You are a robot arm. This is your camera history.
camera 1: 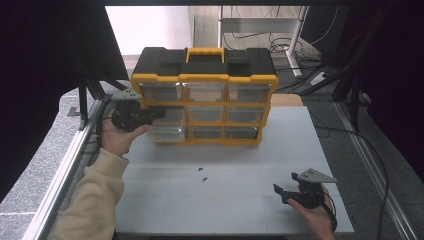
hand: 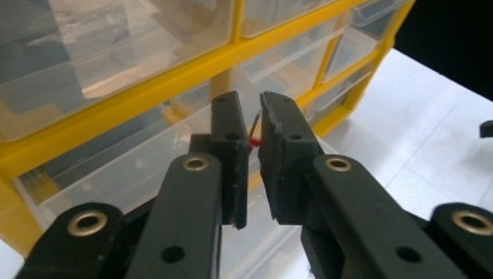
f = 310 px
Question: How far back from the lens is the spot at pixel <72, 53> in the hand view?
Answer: 10.8 cm

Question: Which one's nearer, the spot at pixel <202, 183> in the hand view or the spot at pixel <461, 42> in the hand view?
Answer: the spot at pixel <202, 183> in the hand view

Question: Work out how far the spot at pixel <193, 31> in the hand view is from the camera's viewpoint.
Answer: 14.3 cm

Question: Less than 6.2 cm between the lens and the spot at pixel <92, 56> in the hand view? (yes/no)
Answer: no

